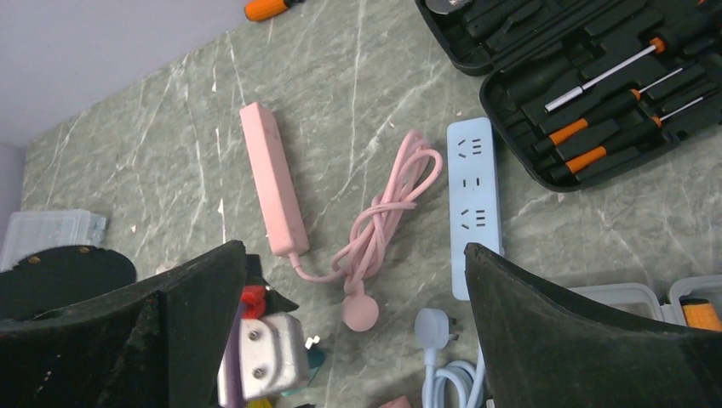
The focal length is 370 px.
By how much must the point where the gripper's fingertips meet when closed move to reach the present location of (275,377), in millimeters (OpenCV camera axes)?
(-45, 79, 55)

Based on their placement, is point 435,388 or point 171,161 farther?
point 171,161

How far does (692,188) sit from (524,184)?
0.131 meters

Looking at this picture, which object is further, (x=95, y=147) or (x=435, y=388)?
(x=95, y=147)

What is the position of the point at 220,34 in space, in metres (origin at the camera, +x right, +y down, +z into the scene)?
(-0.235, -0.268, 0.585)

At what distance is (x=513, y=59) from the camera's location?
14.18 inches

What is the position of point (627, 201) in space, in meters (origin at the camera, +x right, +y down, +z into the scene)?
(0.229, -0.001, 0.322)

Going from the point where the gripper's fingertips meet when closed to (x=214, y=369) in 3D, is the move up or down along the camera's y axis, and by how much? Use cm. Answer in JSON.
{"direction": "down", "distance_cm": 3.6}

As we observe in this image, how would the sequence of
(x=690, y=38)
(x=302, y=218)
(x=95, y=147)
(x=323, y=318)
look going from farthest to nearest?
1. (x=95, y=147)
2. (x=302, y=218)
3. (x=323, y=318)
4. (x=690, y=38)

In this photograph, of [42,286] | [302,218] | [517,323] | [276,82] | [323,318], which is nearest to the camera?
[517,323]

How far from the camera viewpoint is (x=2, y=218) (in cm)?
71.3

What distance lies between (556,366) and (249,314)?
0.175 m

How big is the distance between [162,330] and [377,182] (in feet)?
1.129

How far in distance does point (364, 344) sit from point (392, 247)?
0.349 ft

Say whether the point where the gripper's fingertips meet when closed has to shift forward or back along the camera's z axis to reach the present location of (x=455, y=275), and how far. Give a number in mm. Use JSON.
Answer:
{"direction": "forward", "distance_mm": 192}

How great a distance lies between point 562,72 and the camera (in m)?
0.349

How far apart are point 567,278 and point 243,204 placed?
388 mm

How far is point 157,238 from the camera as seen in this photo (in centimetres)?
54.6

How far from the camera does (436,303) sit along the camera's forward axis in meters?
0.370

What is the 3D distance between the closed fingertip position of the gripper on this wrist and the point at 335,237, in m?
0.283

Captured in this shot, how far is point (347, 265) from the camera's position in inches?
14.71

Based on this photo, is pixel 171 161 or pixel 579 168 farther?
pixel 171 161

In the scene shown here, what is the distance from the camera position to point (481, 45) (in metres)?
0.391

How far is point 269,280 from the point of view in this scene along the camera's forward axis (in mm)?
453

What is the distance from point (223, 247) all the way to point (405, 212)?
287 mm

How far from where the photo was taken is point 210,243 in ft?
1.649

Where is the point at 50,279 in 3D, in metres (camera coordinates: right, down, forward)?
(-0.158, 0.038, 0.182)
